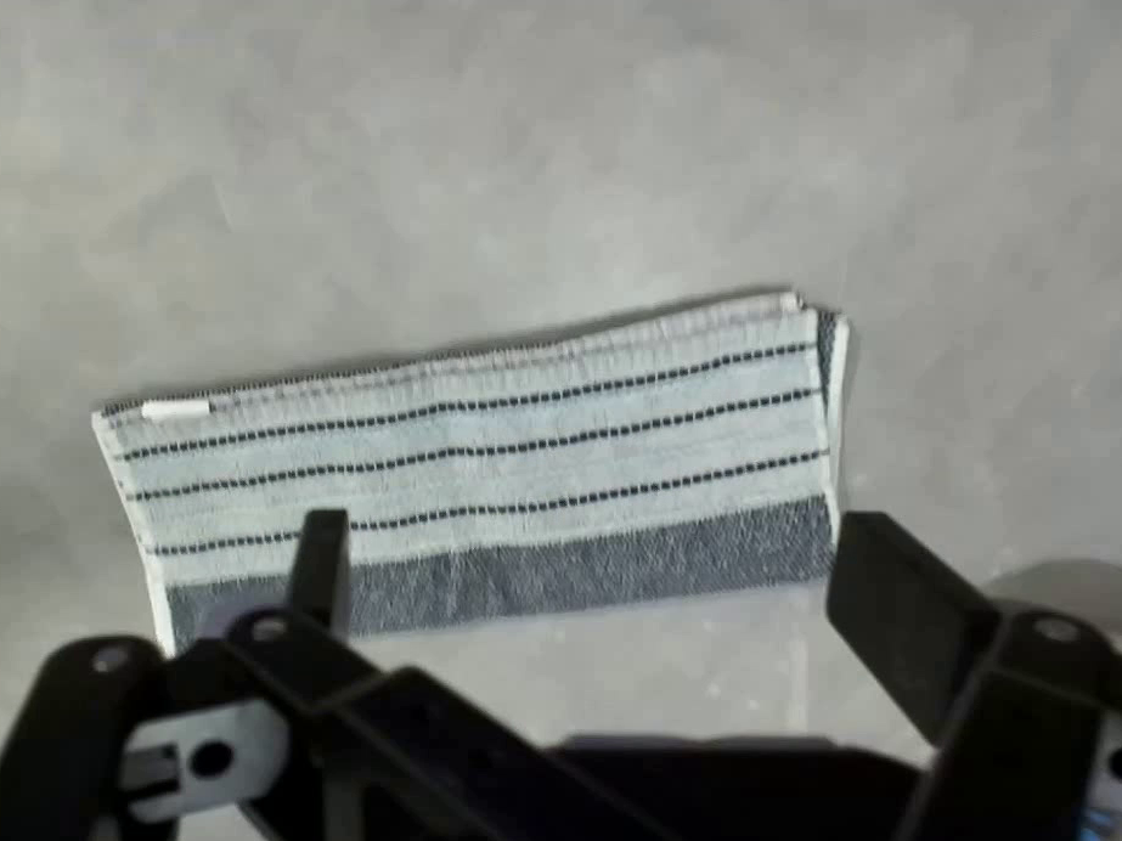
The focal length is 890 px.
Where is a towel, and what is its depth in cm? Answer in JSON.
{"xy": [582, 472], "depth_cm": 51.3}
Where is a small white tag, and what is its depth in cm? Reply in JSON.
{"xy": [182, 408], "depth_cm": 52.0}
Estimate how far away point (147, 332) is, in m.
0.510
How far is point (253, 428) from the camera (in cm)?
52.0
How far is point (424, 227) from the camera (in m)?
0.480
